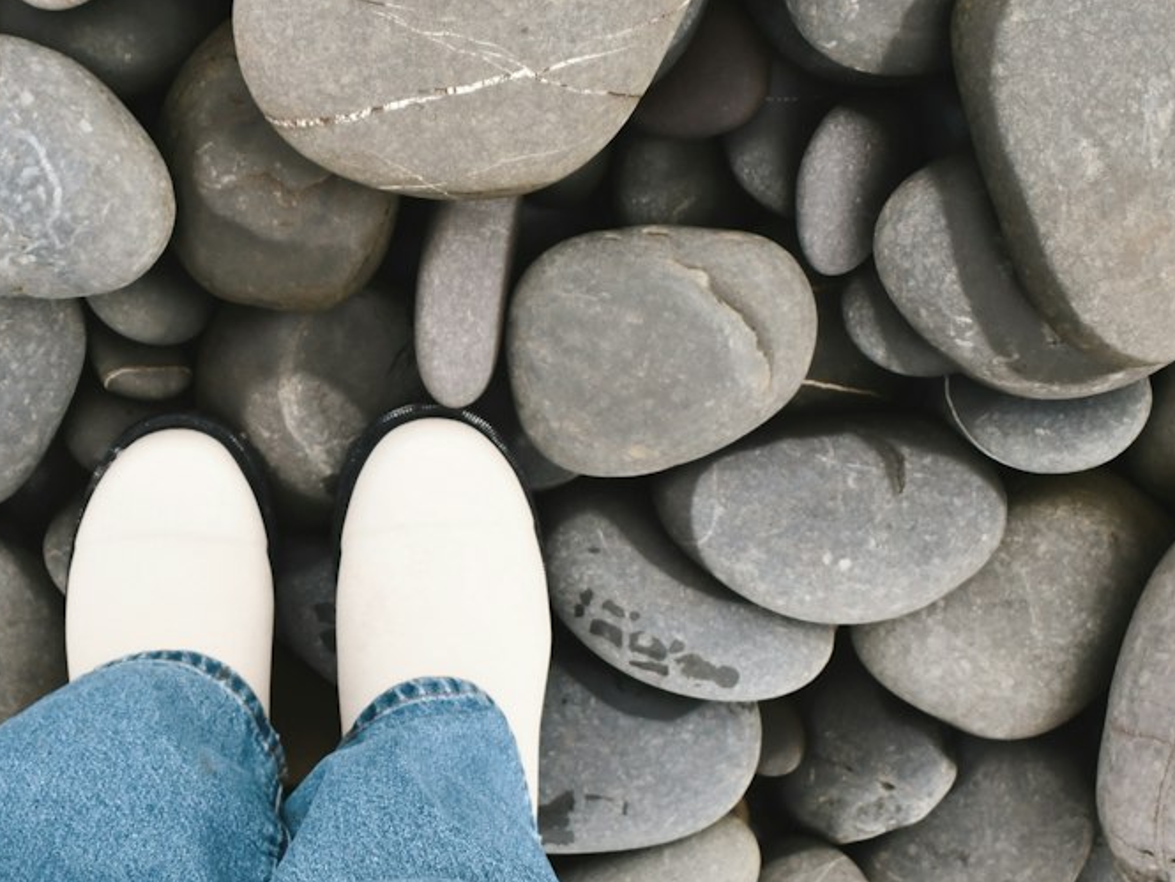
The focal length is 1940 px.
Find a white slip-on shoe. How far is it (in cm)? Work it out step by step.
Pixel: (442, 571)
Endpoints: (403, 407), (530, 799)
Apparent size = sqrt((530 - 403)**2 + (799 - 407)**2) = 412 px
Real size ~ 20.3 cm
Distance from the camera = focal length * real size / apparent size = 1940 * 20.3 / 412 = 95.6 cm
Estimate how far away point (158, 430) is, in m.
1.00
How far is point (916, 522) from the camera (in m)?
0.94
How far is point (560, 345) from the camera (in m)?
0.94
